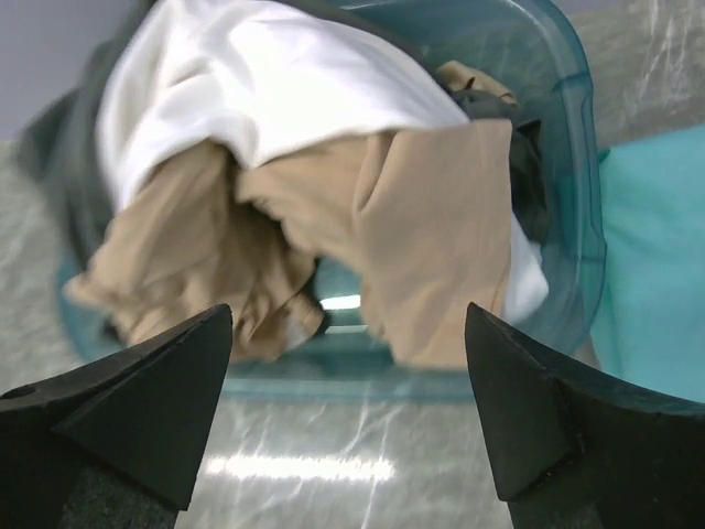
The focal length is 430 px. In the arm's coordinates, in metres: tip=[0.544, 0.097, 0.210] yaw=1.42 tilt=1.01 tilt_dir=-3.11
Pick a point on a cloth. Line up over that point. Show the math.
Cloth: at (199, 74)
Going straight down, the gripper lands at: (400, 314)
Offset right in the picture ~ -0.100 m
Offset up in the picture ~ 0.130 m
Picture right, in the arm's axes = (cos(yaw), sin(yaw)) = (cos(1.42), sin(1.42)) = (0.150, 0.989)
Picture up, in the arm's axes = (-sin(yaw), cos(yaw)) = (-0.989, 0.150)
Move = offset right * picture right + offset up * picture up = -0.100 * (0.150, 0.989) + 0.130 * (-0.989, 0.150) = (-0.144, -0.079) m
Target = tip + move = (0.544, 0.097) + (-0.144, -0.079) = (0.400, 0.018) m
Length of the move = sqrt((-0.144)**2 + (-0.079)**2) = 0.164 m
Lined up to begin with (within 0.02 m)? 0.164 >= 0.02, so no
